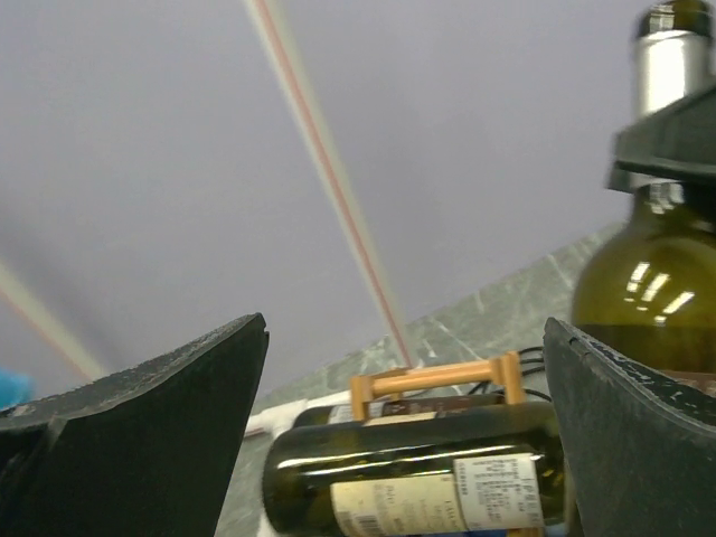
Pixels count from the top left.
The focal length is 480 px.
With respect to the gripper tips, the lateral displacement of the bottle seen at x=679, y=301 is 0.088m right.
Along where the gripper points, the separation between its tips and the bottle seen at x=679, y=301 is 0.010m.
